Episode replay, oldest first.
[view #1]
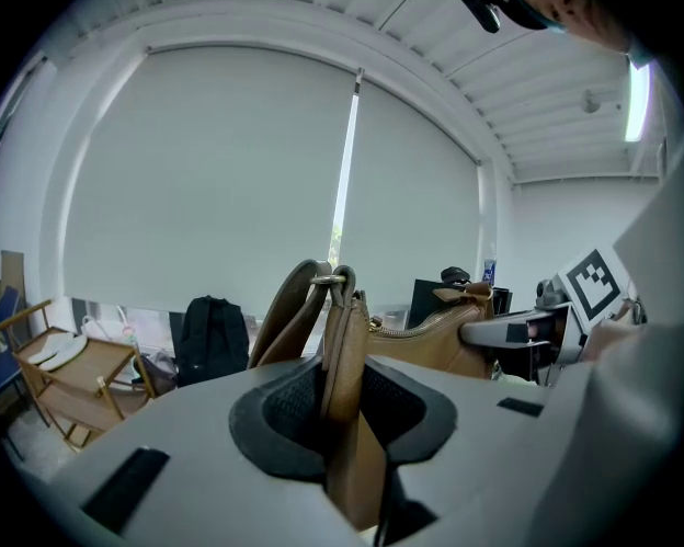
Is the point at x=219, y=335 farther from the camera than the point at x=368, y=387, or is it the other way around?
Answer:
point at x=219, y=335
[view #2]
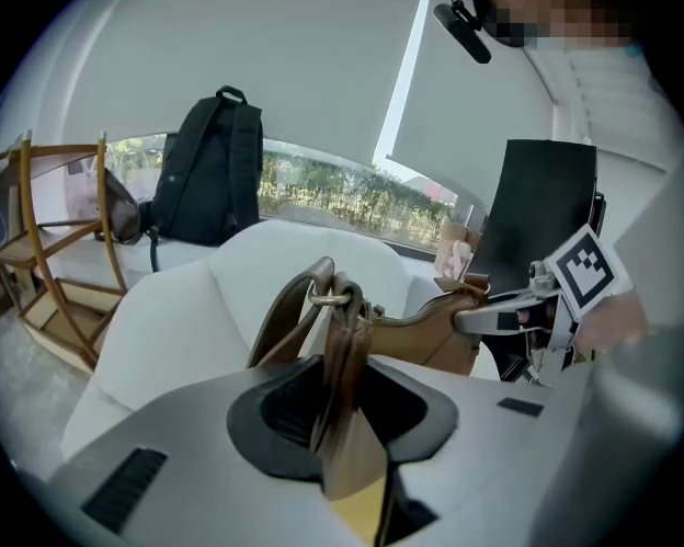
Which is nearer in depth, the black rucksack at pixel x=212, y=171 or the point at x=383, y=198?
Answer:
black rucksack at pixel x=212, y=171
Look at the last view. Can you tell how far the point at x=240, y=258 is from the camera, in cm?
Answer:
26.8
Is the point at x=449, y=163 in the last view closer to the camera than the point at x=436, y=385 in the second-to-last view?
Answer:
nope
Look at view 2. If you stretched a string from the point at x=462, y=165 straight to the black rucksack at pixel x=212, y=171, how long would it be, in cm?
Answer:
103.9
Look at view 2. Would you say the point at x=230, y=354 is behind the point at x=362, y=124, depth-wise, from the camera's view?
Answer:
nope
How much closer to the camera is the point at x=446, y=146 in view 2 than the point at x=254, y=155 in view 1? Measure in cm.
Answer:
11.2
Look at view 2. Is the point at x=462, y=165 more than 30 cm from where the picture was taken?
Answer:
yep
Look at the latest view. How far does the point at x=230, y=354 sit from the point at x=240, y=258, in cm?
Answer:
16.6
